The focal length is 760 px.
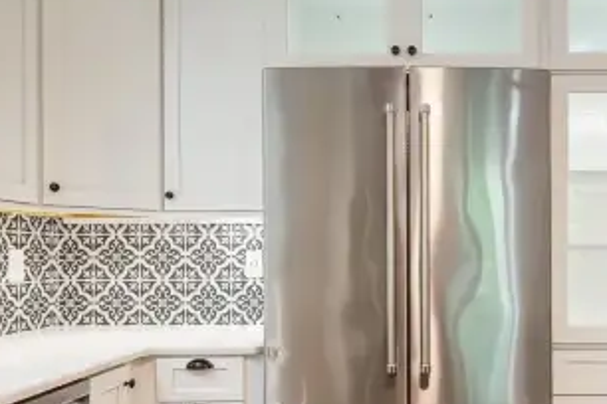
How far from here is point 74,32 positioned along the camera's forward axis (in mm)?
2801

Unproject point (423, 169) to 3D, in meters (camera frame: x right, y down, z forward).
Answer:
(0.38, -0.10, 2.38)

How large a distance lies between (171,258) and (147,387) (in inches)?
28.7

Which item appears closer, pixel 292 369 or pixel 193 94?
pixel 292 369

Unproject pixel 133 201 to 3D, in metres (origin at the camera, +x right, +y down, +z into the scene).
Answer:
(-0.61, 0.00, 2.93)

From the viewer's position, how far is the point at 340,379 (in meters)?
2.39

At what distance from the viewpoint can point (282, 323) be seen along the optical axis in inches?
95.8

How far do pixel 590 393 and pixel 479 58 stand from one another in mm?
1194

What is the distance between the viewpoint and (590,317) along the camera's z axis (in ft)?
8.06

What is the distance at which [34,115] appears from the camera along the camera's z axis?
8.71 ft

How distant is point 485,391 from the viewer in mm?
2333

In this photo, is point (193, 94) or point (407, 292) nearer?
point (407, 292)

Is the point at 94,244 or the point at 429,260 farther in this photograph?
the point at 94,244

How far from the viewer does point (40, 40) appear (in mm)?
2699

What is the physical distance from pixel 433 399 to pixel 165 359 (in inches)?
36.2

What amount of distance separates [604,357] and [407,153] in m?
0.96

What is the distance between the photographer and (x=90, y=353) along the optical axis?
2.47 meters

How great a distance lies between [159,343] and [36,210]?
0.63 metres

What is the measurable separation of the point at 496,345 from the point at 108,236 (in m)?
1.72

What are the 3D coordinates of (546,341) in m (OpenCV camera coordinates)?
(0.78, 0.45, 2.34)

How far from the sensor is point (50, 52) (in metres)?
2.73
